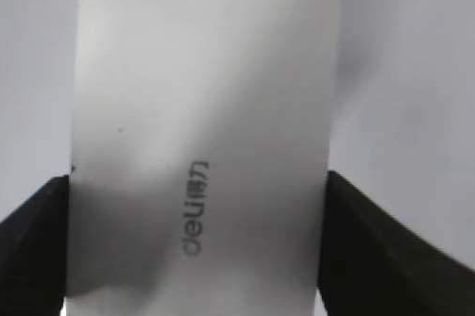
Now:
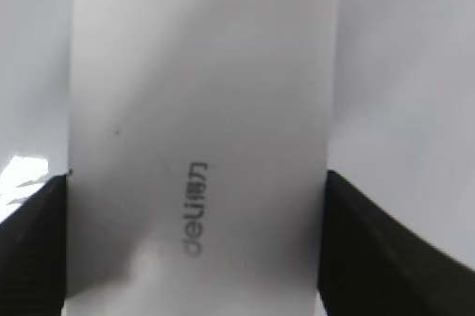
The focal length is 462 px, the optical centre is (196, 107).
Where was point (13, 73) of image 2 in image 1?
out of view
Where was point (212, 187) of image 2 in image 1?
moved
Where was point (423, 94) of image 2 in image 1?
out of view
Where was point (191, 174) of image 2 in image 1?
moved
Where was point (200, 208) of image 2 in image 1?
moved
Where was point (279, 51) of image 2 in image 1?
out of view
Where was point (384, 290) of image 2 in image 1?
on the gripper
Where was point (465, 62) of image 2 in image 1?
out of view
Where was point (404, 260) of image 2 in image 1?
on the gripper
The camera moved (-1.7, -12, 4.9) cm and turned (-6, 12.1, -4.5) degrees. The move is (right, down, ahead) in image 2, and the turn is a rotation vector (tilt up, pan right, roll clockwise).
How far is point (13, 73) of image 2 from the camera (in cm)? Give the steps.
Match in image 1: out of view, so can't triangulate
Estimated depth ≈ 18.9 cm
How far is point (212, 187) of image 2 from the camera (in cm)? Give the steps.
Match in image 1: it moved, so can't triangulate
Estimated depth ≈ 10.4 cm
